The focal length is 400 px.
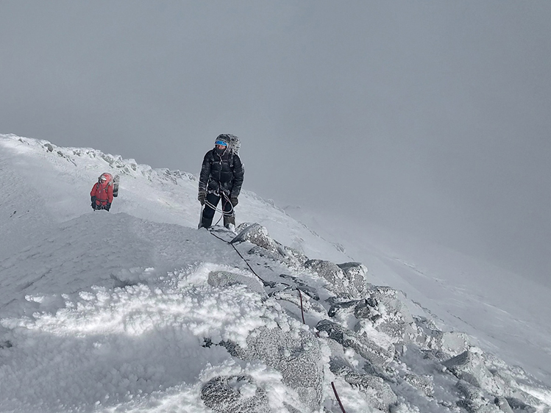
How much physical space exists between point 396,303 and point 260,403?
5858 millimetres

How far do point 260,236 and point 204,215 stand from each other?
2.06 metres

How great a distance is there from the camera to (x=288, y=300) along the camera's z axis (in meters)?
6.71

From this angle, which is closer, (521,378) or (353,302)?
(353,302)

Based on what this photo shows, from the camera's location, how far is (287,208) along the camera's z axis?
161ft

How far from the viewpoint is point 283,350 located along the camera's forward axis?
4567 millimetres

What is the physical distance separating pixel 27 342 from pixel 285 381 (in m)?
2.76

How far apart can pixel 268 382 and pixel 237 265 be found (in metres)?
3.24

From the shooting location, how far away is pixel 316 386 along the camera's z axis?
14.5 ft

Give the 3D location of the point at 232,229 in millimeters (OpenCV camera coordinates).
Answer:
(-1177, 626, 10604)

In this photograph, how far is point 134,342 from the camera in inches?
166

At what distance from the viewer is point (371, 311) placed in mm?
7587

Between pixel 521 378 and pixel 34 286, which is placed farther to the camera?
pixel 521 378

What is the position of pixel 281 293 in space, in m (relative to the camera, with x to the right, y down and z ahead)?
(0.09, 1.49, 6.79)

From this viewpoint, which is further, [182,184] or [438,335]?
[182,184]

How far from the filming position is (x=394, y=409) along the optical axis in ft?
16.4

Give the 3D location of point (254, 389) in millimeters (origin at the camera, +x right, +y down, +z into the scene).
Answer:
(-213, 1783, 3869)

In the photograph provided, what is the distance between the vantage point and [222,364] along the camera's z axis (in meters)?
4.00

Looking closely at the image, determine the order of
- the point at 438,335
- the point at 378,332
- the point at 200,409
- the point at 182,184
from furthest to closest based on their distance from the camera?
the point at 182,184, the point at 438,335, the point at 378,332, the point at 200,409

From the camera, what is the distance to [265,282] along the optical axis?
7.45 meters

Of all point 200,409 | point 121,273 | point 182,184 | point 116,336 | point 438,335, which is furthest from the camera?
point 182,184

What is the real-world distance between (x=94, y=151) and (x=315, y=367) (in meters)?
25.6

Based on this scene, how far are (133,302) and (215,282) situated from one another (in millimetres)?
1456
